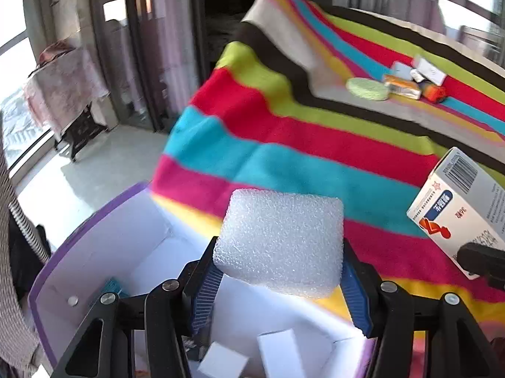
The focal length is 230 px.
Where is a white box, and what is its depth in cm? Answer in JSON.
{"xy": [279, 350], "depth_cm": 18.3}
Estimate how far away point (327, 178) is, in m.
0.206
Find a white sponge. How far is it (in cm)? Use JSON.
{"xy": [281, 242], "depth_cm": 10.3}
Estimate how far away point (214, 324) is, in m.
0.227
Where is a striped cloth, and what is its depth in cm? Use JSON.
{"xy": [275, 118], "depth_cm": 28.0}
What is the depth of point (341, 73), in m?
0.381
